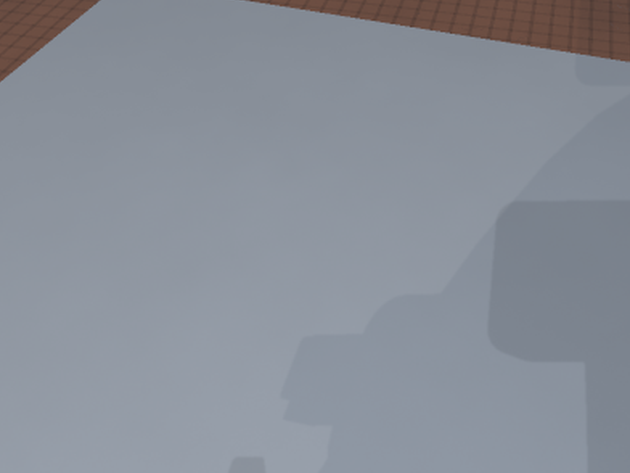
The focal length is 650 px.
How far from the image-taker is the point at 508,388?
0.649ft

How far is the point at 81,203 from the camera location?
0.884ft

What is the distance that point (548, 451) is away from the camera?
0.601ft

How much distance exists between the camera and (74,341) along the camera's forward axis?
224 millimetres

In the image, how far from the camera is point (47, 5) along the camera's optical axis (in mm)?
383

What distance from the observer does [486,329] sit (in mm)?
213

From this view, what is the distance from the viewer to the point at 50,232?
260 millimetres

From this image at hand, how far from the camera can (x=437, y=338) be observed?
0.212 metres

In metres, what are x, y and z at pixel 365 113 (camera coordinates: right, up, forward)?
(0.023, 0.056, 0.296)

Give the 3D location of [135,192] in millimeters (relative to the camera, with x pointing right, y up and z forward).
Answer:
(-71, 18, 271)

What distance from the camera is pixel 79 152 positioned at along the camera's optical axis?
11.46 inches
